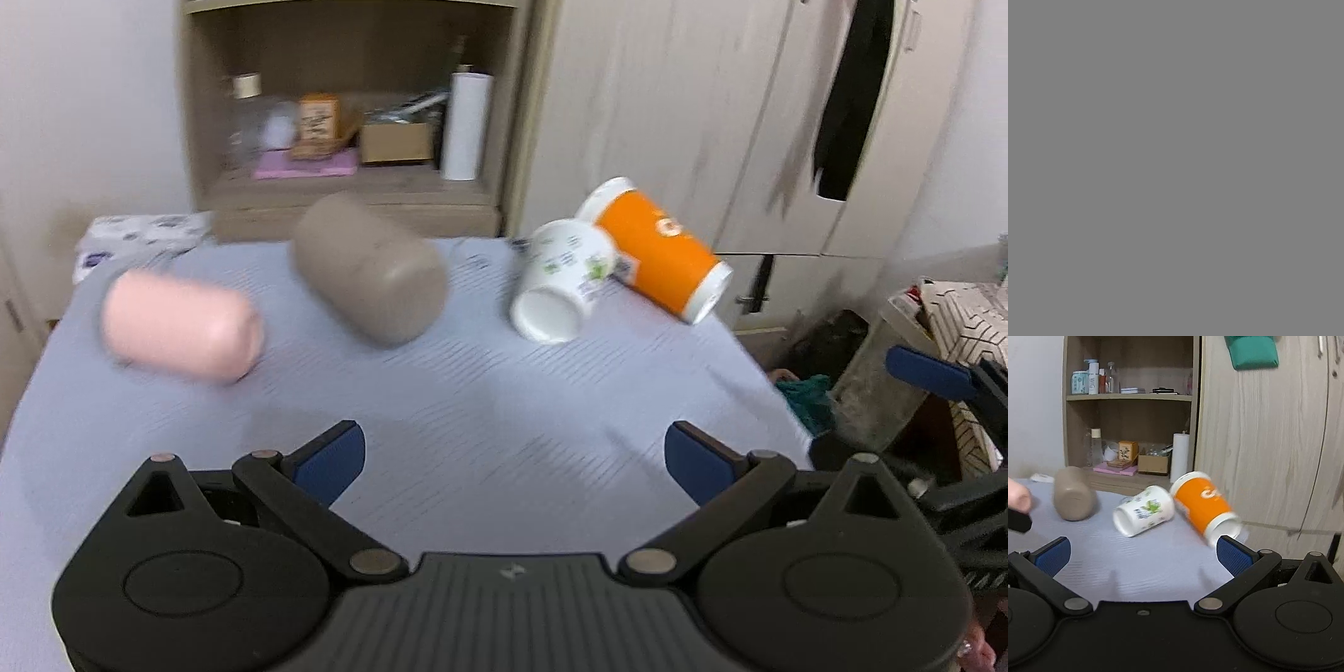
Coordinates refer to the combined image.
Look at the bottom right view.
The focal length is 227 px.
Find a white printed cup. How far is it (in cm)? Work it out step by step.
Location: (1144, 510)
Edges: (1114, 524), (1171, 497)
Apparent size = √((1171 − 1114)² + (524 − 497)²) = 63 px
True size ≈ 10.3 cm
Depth = focal length × true size ÷ apparent size = 227 × 10.3 ÷ 63 = 37.1 cm
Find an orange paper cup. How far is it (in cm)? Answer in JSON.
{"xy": [1203, 507], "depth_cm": 34.7}
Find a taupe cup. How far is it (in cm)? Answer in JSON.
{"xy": [1074, 498], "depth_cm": 36.7}
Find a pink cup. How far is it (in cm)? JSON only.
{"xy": [1011, 493], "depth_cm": 37.3}
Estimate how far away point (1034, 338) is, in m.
1.03
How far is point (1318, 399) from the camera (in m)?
0.46
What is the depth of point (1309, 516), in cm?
57.6
